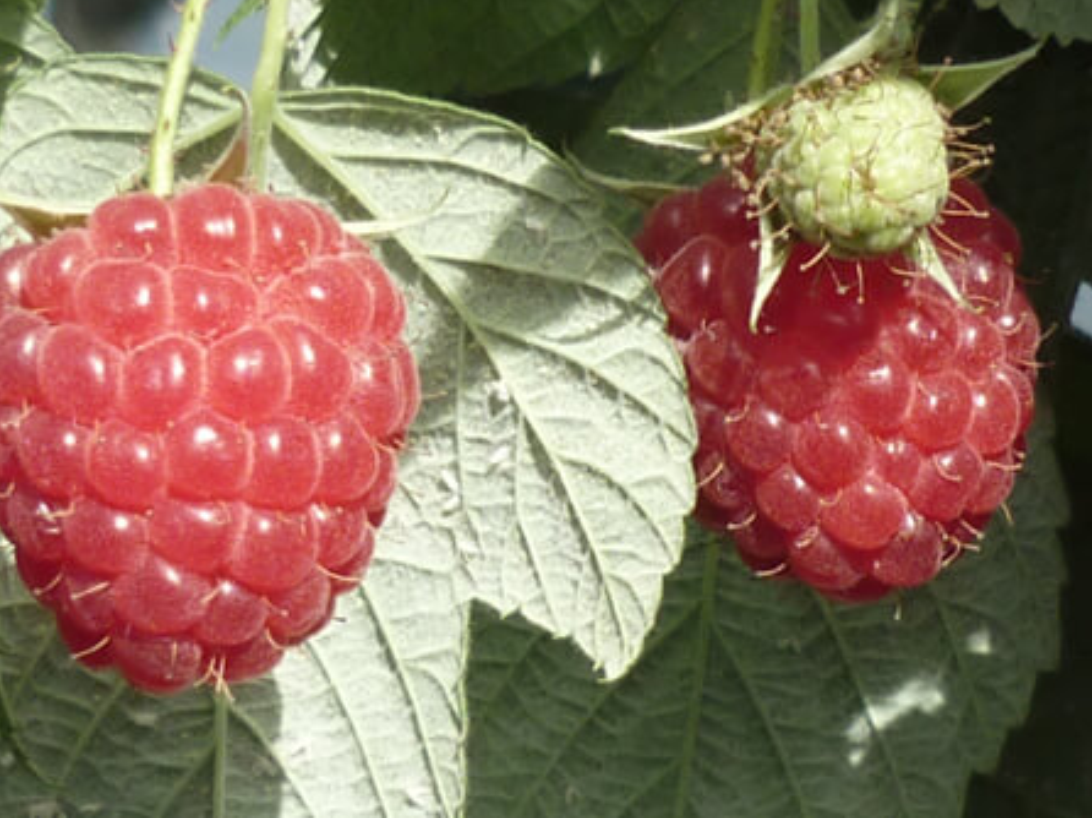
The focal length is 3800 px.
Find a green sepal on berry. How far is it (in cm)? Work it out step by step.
Pixel: (848, 145)
Opposite edges: (657, 197), (1029, 50)
Span in the image = √((1029 − 657)² + (197 − 50)²) = 400 px
Real span ≈ 2.0 cm
Distance from the camera = focal length × real span ÷ span in the image = 3800 × 2.0 ÷ 400 = 19.0 cm
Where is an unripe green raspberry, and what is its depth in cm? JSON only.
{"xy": [860, 165], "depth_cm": 18.7}
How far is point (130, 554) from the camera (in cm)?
17.5
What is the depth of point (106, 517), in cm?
17.5
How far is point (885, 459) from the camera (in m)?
0.195
